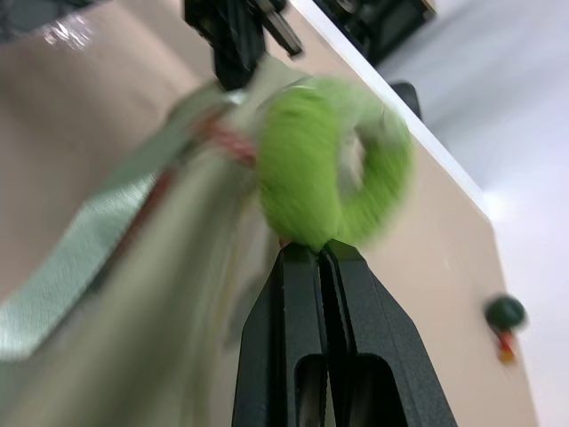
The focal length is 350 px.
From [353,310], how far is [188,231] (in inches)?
2.47

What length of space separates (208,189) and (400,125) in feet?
0.21

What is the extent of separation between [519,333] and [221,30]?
635 mm

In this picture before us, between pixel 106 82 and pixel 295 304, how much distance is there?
0.947 ft

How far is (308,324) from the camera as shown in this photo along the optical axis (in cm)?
6.3

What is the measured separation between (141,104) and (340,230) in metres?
0.26

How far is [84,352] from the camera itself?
110 mm

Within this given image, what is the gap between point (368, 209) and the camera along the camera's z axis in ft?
0.36

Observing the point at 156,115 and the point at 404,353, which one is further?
the point at 156,115

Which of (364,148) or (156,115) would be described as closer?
(364,148)

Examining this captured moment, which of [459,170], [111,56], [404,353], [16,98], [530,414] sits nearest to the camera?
[404,353]

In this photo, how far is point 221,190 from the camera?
4.54 inches

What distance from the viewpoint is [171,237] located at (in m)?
0.11

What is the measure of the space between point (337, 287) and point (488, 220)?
2.713 ft

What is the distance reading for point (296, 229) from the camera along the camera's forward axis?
88 mm

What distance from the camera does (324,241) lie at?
91 mm

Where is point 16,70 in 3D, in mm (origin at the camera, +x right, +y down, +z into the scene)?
(-183, -98, 238)

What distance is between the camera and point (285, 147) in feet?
0.28

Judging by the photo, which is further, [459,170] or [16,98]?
[459,170]

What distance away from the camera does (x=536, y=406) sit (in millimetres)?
495

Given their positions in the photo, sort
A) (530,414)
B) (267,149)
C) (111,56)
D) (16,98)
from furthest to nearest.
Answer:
(530,414)
(111,56)
(16,98)
(267,149)

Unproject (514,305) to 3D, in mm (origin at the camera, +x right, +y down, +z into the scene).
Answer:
(350, 140, 518)

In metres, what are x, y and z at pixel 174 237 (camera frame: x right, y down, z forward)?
(-0.033, 0.008, 0.110)
